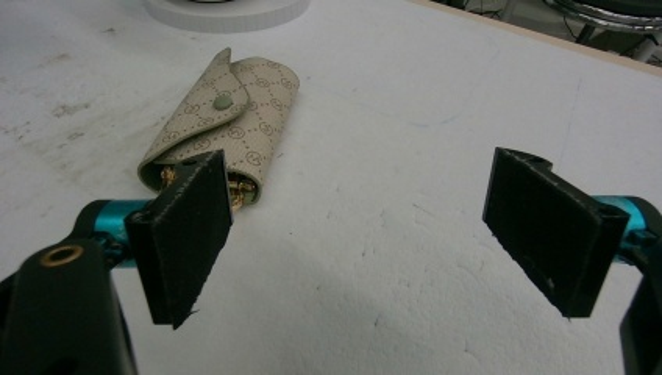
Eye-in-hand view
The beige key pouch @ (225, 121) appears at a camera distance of 6.8 in.
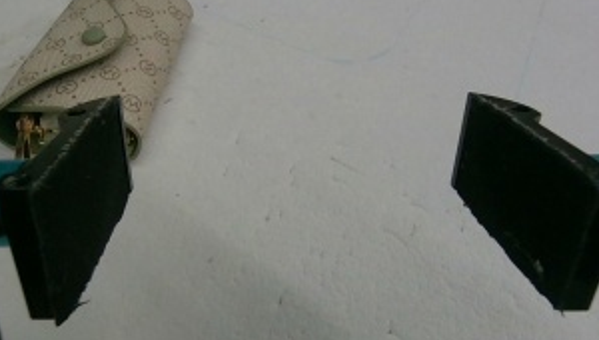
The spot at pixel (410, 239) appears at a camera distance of 6.8 in.
